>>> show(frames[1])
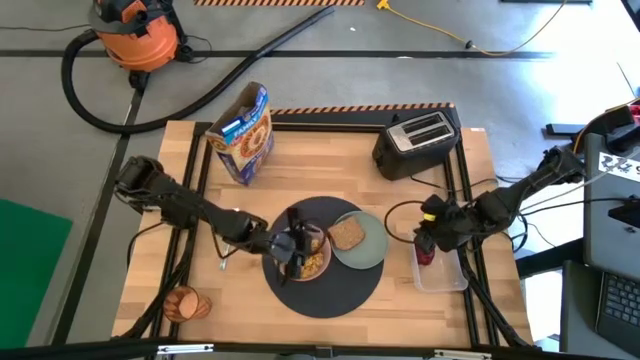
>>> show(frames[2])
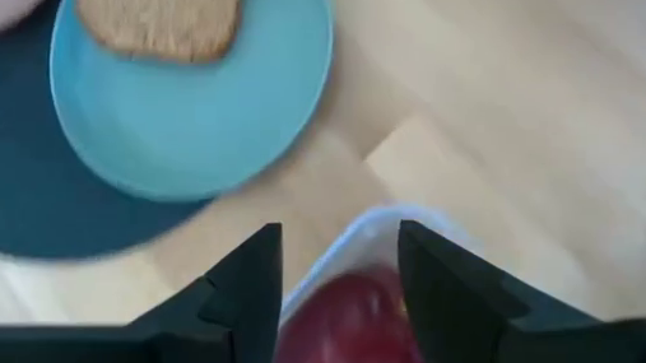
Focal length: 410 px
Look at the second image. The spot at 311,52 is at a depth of 250 millimetres.
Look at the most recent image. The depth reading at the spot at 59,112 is 251 millimetres.
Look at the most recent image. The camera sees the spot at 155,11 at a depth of 250 millimetres.
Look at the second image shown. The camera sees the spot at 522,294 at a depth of 68 millimetres.
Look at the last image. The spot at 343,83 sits 254 millimetres from the camera.
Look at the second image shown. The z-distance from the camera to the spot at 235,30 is 253 millimetres.
